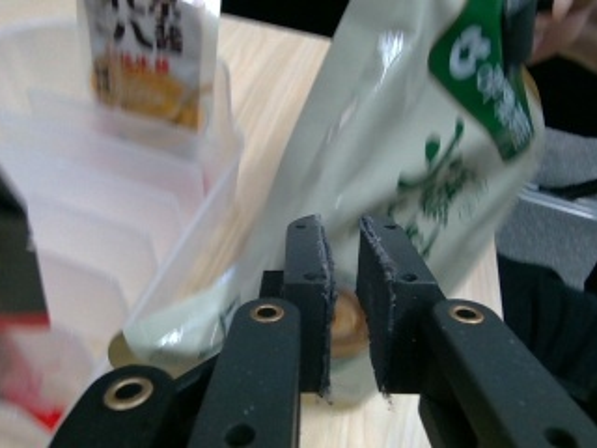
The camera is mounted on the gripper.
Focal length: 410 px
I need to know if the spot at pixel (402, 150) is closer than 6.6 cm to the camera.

No

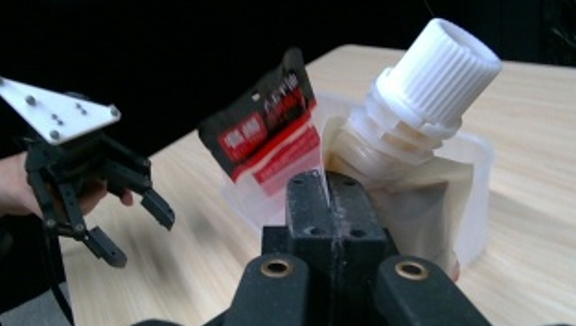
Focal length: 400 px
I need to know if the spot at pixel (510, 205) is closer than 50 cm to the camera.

Yes

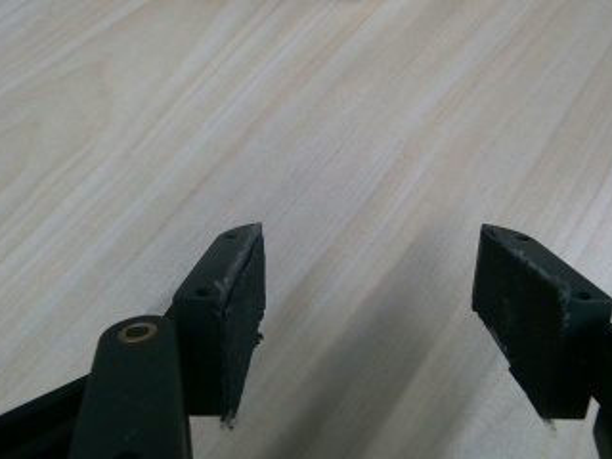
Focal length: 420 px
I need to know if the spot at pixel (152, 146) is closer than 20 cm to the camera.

Yes

